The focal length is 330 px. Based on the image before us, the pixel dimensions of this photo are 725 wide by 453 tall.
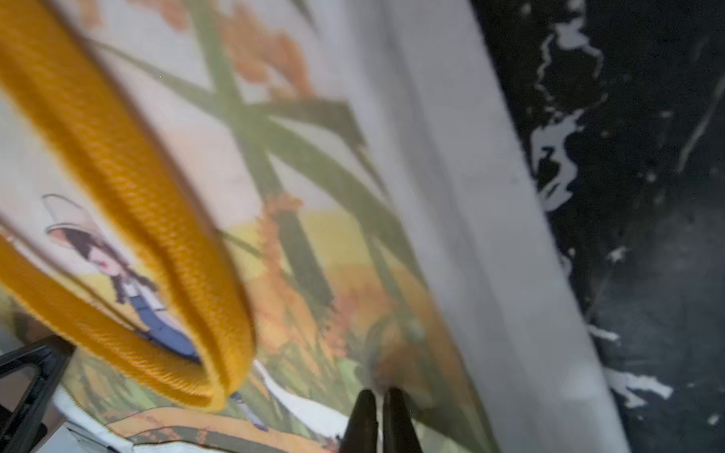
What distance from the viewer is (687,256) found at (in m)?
0.072

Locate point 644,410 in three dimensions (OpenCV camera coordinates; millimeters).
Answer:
(84, 51, 94)

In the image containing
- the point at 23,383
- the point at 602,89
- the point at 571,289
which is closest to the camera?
the point at 602,89

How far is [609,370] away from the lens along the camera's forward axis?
0.094 meters

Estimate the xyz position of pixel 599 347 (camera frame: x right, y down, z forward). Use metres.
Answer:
(0.068, 0.032, 0.092)

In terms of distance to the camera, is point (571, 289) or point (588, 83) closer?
point (588, 83)

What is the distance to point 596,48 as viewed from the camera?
6.4 centimetres

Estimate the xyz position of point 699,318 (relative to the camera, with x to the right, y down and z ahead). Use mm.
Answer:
(83, 21, 77)

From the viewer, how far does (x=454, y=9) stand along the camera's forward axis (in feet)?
0.233

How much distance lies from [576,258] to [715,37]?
5.0 cm

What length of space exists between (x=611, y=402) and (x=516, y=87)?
9.3cm

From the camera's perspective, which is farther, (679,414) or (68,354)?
(68,354)

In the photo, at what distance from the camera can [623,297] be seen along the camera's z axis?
0.083 metres

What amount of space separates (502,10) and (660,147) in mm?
43

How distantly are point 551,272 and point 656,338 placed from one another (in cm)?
3.1

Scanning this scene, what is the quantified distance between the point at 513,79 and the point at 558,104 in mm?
11

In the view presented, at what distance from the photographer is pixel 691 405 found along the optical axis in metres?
0.087

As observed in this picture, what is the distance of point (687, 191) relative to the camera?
0.067 meters

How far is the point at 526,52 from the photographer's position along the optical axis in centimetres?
6.9

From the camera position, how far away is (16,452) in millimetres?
189

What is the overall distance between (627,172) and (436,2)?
56mm

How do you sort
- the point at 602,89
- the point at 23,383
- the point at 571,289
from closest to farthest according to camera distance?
the point at 602,89
the point at 571,289
the point at 23,383
